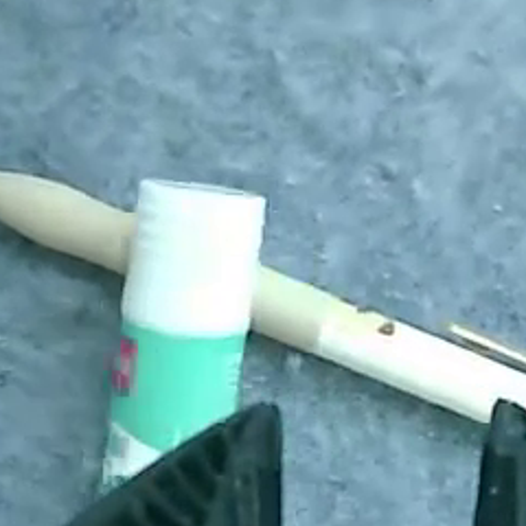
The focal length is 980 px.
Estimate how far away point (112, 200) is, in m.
0.175
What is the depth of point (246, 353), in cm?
17.3
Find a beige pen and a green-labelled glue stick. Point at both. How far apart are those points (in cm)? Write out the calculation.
Beige pen: pixel (465, 380), depth: about 16.5 cm
Green-labelled glue stick: pixel (196, 242), depth: about 15.7 cm
Difference in the image plane: about 5.0 cm
Depth difference = 16.5 - 15.7 = 0.8 cm
Total distance = sqrt(difference in the image plane^2 + depth difference^2) = sqrt(5.0^2 + 0.8^2) = 5.1 cm
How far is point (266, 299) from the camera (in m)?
0.166
